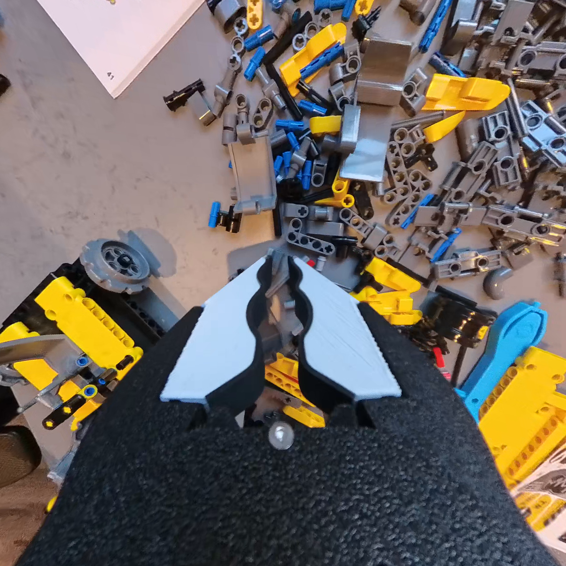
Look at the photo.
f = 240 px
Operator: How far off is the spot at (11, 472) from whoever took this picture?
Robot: 29.5 cm
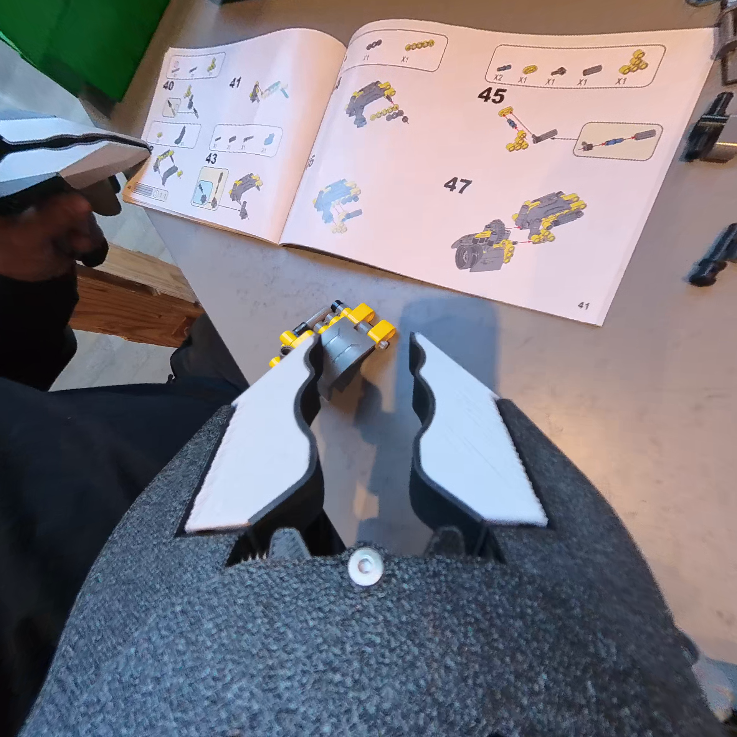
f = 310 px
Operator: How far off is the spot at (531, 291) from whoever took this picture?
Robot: 14.3 cm
